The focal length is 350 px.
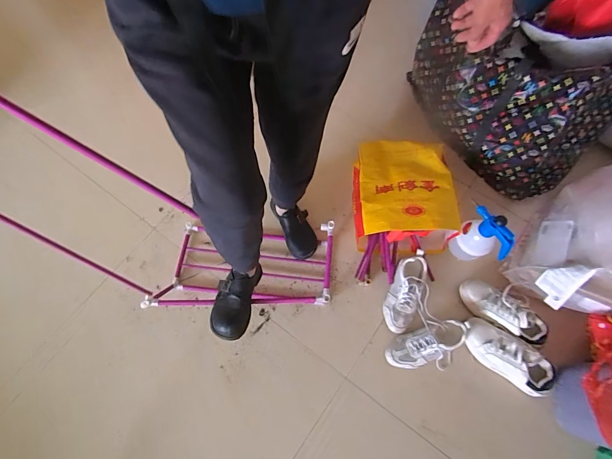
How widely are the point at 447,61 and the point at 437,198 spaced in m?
0.474

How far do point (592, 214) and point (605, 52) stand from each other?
1.782 ft

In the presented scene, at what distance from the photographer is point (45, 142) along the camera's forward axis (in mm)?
1389

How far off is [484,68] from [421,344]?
0.881 m

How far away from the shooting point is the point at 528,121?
114.2cm

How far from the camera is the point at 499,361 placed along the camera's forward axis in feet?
3.475

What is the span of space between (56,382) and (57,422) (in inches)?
4.84

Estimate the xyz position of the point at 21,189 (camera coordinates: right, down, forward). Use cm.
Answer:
(-108.8, -15.2, 132.7)

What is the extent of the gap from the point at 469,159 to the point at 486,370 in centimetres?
75.1

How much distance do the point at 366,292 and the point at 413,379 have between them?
11.96 inches

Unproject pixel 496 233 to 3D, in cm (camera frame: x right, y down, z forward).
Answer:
(55.1, 1.2, 100.8)

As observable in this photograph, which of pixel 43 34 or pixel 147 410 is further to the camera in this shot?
pixel 43 34

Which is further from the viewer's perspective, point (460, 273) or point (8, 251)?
point (8, 251)

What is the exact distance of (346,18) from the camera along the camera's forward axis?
51.4cm

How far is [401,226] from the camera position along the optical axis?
3.498 feet

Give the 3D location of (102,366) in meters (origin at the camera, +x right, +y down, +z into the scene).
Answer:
(-0.667, 0.451, 1.134)

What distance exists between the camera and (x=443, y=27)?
114.7cm

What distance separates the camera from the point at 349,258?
4.011ft

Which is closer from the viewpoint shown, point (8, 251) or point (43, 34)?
point (8, 251)

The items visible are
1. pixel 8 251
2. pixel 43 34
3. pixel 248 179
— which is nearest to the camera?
pixel 248 179

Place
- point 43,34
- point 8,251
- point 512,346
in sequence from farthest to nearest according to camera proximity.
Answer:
point 43,34 → point 8,251 → point 512,346

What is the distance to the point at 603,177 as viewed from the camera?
3.318ft

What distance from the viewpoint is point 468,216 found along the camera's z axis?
1305mm
